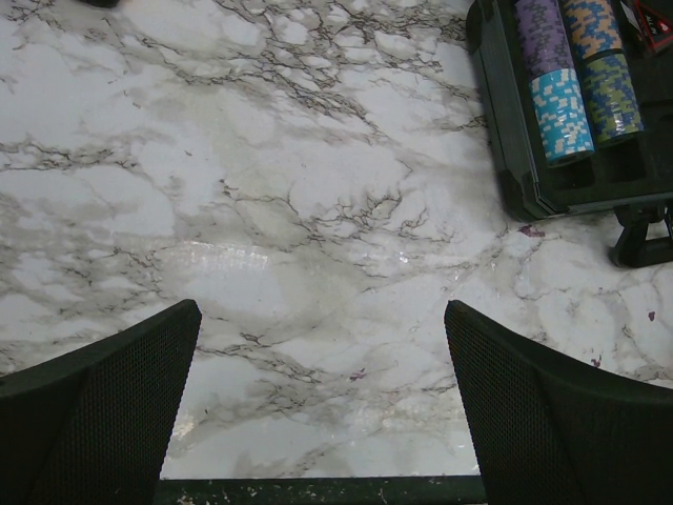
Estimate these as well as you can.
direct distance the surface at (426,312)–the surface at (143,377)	26.6 centimeters
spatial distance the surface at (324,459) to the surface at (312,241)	16.8 centimeters
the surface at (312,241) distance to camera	33.1 centimeters
